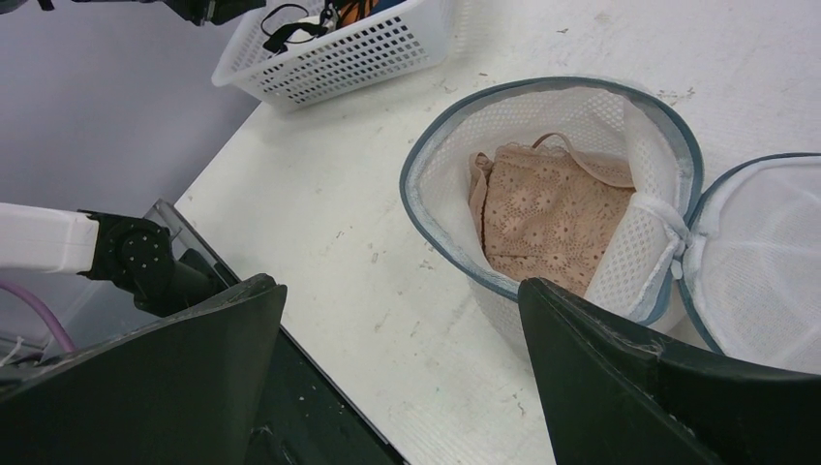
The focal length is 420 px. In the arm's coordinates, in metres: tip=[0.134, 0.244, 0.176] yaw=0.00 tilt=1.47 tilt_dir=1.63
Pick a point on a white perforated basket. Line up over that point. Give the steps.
White perforated basket: at (391, 44)
Going straight down, the gripper lands at: (529, 388)
Offset right in the picture ≈ -0.083 m
Offset up in the picture ≈ 0.369 m
Picture right, in the arm's axes = (cos(yaw), sin(yaw)) = (cos(0.00), sin(0.00)) = (1.000, 0.000)
Picture up, in the arm's axes = (-sin(yaw), cos(yaw)) = (0.000, 1.000)
Move = offset right · picture right + offset up · picture up = -0.083 · (1.000, 0.000) + 0.369 · (0.000, 1.000) = (-0.083, 0.369) m
New position = tip + move = (0.134, 0.244) + (-0.083, 0.369) = (0.051, 0.613) m
Distance to move = √((-0.083)² + 0.369²) = 0.378 m
Already lined up (within 0.02 m)? 0.378 ≥ 0.02, so no
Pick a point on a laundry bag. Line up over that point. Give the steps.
Laundry bag: at (631, 139)
Going straight down, the gripper lands at: (529, 388)
Offset right in the picture ≈ 0.098 m
Offset up in the picture ≈ 0.107 m
Picture right, in the arm's axes = (cos(yaw), sin(yaw)) = (cos(0.00), sin(0.00)) = (1.000, 0.000)
Picture up, in the arm's axes = (-sin(yaw), cos(yaw)) = (0.000, 1.000)
Move = offset right · picture right + offset up · picture up = 0.098 · (1.000, 0.000) + 0.107 · (0.000, 1.000) = (0.098, 0.107) m
New position = tip + move = (0.134, 0.244) + (0.098, 0.107) = (0.232, 0.351) m
Distance to move = √(0.098² + 0.107²) = 0.145 m
Already lined up (within 0.02 m)? 0.145 ≥ 0.02, so no
